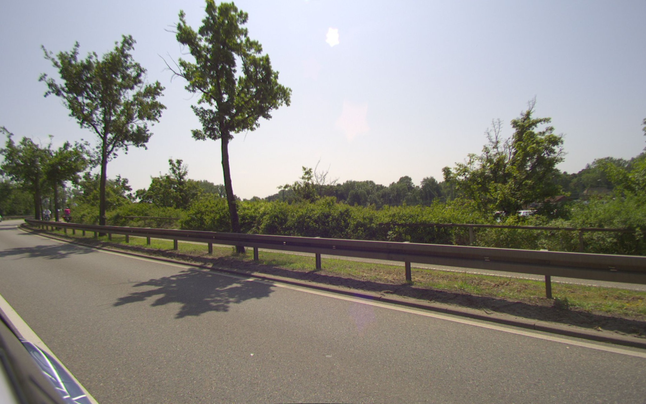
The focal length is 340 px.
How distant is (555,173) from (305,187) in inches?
518

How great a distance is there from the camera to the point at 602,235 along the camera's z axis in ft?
23.2

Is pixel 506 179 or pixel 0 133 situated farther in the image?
pixel 0 133

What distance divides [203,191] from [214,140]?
60.0 ft

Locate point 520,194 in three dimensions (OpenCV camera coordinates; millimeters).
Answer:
(5893, -179, 9770)

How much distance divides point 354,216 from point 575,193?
6535 millimetres

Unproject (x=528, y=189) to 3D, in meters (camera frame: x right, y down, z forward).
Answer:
(6.05, -0.32, 9.62)

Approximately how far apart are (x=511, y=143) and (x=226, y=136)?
9.23 m

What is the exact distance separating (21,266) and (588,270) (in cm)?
1265

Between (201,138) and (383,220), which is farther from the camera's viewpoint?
(383,220)

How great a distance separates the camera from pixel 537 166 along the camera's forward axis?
32.2 feet

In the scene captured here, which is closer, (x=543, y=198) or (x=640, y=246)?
(x=640, y=246)

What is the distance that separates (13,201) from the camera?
261ft

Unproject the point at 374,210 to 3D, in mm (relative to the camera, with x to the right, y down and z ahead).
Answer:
(2090, 347, 12282)

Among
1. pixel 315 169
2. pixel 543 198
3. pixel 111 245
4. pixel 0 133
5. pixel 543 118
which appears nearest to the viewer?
pixel 543 198

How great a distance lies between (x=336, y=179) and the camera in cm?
1994

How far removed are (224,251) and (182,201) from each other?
55.1ft

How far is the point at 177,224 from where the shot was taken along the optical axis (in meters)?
19.1

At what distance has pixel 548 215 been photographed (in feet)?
28.7

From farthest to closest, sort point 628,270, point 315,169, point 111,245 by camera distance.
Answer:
point 315,169 → point 111,245 → point 628,270

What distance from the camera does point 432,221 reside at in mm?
9391

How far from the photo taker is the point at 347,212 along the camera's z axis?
37.8 feet

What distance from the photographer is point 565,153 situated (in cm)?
991
